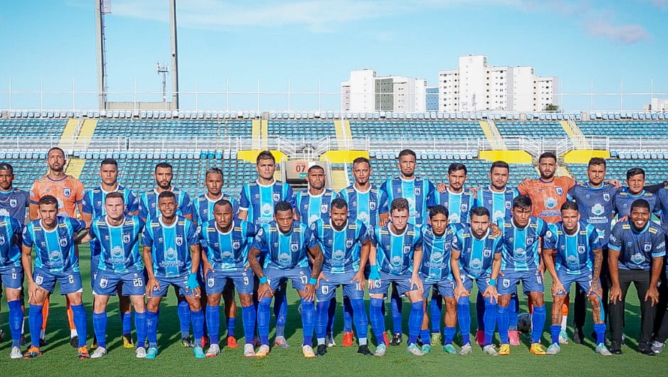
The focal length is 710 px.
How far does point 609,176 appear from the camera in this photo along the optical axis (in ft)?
88.3

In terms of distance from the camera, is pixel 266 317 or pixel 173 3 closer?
pixel 266 317

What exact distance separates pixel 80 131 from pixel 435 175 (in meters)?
15.3

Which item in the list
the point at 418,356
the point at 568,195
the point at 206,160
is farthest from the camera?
the point at 206,160

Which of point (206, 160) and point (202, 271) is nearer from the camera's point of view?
point (202, 271)

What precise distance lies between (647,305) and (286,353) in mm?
3393

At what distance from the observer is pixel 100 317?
252 inches

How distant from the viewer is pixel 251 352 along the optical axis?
649 cm

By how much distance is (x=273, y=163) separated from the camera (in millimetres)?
7083

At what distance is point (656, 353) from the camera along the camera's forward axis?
6658 millimetres

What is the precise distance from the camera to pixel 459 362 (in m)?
6.30

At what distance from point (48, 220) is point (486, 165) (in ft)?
72.3

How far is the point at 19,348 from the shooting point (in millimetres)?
6410

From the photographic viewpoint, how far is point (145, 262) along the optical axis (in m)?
6.48

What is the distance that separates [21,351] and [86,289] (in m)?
4.34

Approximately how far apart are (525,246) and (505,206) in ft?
2.71

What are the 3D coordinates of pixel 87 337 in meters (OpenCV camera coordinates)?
(-2.54, 1.54, 7.26)

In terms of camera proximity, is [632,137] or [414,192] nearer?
[414,192]

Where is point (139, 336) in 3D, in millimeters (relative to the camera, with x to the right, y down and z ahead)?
(-1809, 1372, 6543)

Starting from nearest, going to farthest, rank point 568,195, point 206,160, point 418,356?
point 418,356
point 568,195
point 206,160

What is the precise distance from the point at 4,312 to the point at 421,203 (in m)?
5.27

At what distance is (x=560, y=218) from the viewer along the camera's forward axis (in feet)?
22.7

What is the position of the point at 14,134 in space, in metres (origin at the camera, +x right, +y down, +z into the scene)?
(-13.29, -2.27, 29.44)
